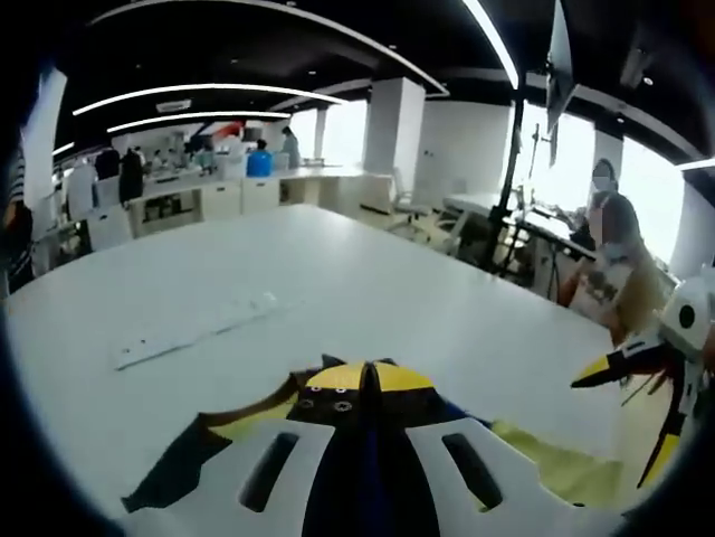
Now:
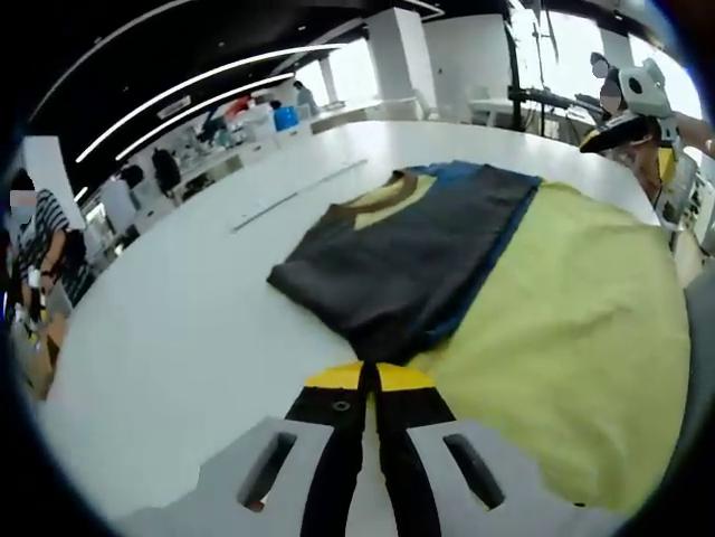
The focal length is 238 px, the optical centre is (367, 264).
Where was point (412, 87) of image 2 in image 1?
[394, 165]
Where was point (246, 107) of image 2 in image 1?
[236, 133]
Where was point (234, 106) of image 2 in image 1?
[226, 128]
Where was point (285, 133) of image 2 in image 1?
[253, 182]
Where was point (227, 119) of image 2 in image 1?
[215, 138]
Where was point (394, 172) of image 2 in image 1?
[291, 377]
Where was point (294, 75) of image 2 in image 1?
[290, 117]
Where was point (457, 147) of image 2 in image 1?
[402, 313]
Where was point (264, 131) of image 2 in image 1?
[234, 172]
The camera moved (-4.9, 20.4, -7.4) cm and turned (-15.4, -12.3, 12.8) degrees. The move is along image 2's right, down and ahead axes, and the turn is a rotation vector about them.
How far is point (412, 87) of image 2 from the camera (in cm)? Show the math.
In image 1: (394, 165)
Lens distortion: too large to triangulate
Depth ~ 302.0 cm
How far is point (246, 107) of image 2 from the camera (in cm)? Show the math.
In image 1: (236, 133)
Lens distortion: too large to triangulate
Depth ~ 453.3 cm
